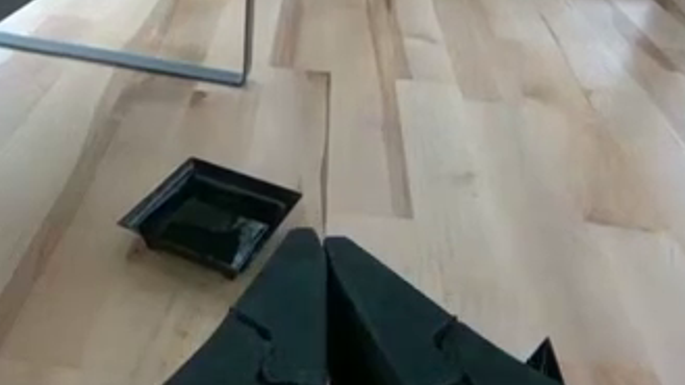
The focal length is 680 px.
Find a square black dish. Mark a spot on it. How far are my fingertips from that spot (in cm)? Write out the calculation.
Where the fingertips would meet: pixel (330, 264), depth ≈ 11.0 cm
Square black dish: pixel (213, 211), depth ≈ 32.6 cm
Forward = object depth − fingertip depth = 32.6 − 11.0 = 21.6 cm
Right of the fingertips ≈ -3.7 cm
Down from the fingertips ≈ 1.2 cm
Total distance = √(forward² + right² + down²) = √(21.6² + (-3.7)² + 1.2²) = 21.9 cm
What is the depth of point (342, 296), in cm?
8.4
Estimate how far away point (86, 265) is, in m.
0.303
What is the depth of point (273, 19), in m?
0.568
